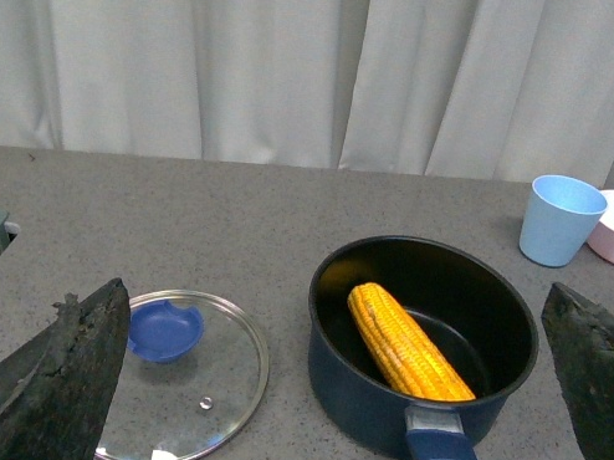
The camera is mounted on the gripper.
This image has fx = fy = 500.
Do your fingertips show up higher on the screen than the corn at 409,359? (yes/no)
Yes.

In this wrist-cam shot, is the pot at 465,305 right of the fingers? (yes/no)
yes

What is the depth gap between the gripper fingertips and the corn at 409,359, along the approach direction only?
17.9 cm forward.

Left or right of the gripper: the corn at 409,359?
Hmm, right.

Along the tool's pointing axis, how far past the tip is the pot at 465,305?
25.5 cm.

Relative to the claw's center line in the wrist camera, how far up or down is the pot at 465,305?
Jog 22.5 cm down.

